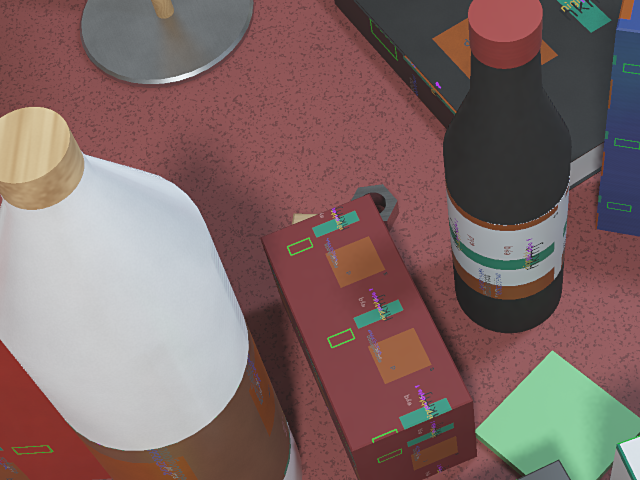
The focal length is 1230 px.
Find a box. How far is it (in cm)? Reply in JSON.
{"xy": [372, 345], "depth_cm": 60.6}
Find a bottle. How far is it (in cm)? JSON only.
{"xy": [129, 315], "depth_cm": 43.3}
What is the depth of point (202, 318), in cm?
45.9
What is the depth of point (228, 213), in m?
0.748
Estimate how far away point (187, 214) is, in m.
0.458
